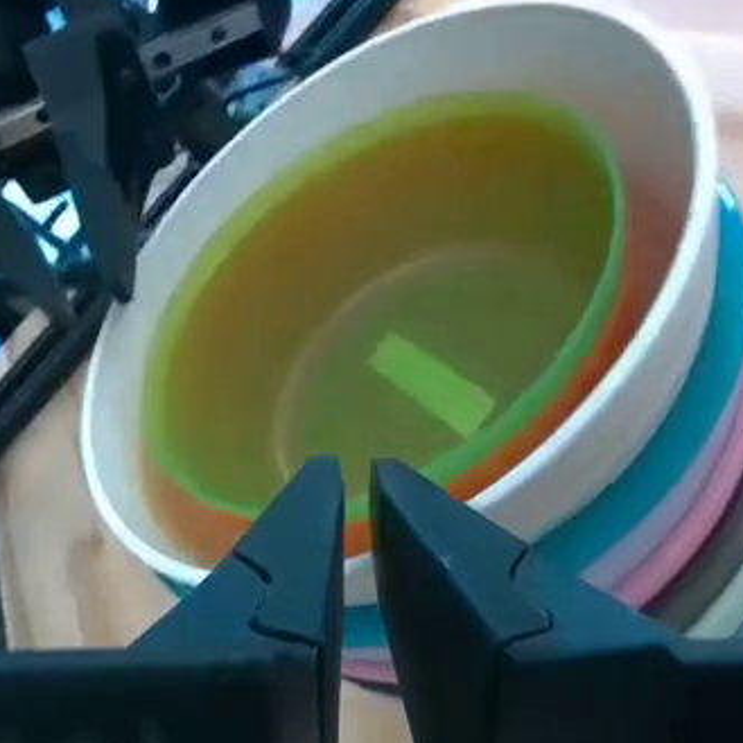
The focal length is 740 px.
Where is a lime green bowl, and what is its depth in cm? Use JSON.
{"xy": [382, 321], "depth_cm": 20.8}
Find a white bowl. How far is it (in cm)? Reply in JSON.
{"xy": [567, 48], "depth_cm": 16.1}
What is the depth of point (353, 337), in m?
0.212
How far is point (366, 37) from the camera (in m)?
0.638
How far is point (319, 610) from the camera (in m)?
0.064
